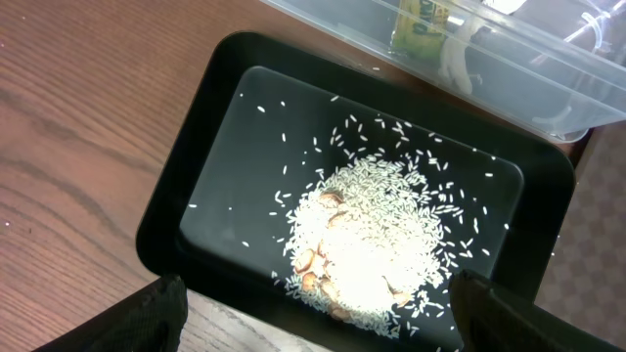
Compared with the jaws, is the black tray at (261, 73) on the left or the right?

That's left.

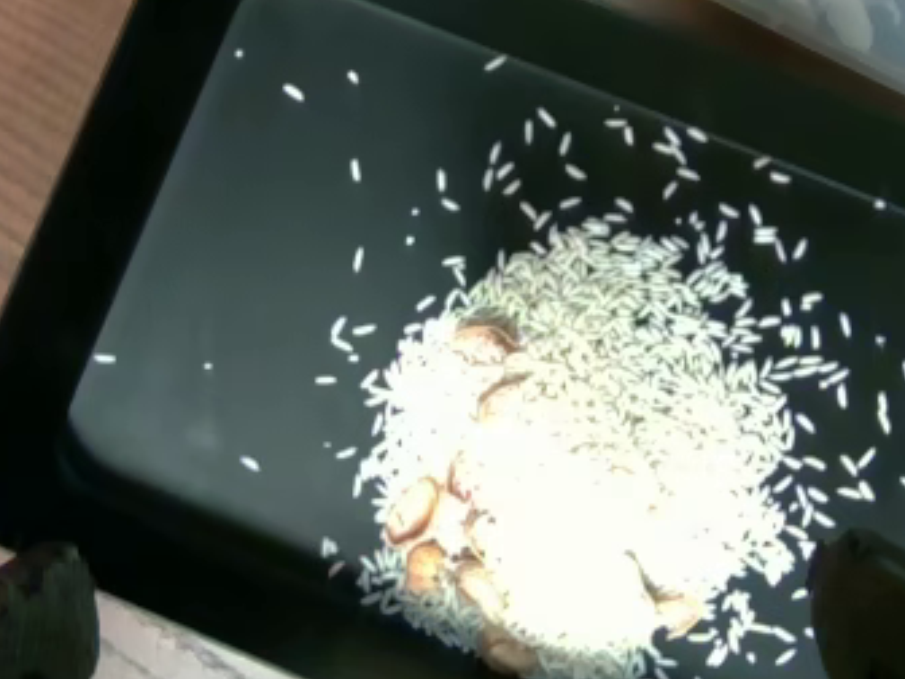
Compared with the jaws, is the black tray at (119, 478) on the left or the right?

That's left.

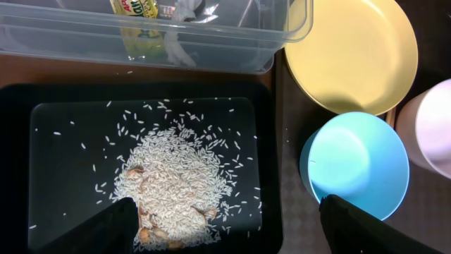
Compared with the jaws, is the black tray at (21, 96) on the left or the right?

That's left.

